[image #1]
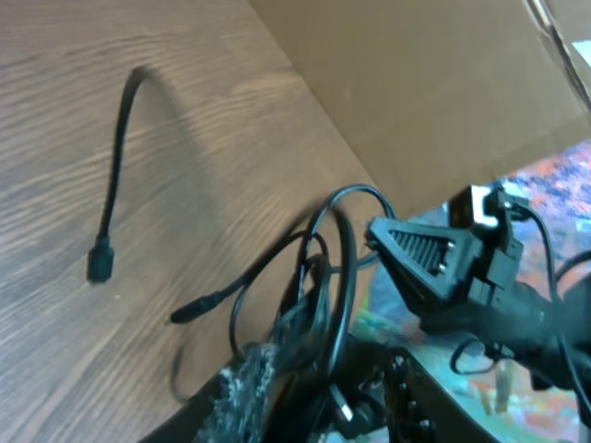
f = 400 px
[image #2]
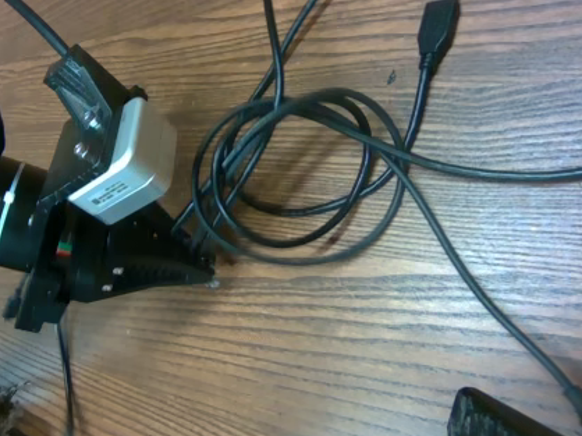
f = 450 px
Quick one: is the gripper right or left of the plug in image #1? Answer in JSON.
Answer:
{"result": "right"}
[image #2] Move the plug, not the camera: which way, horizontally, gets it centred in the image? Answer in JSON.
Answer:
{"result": "left"}
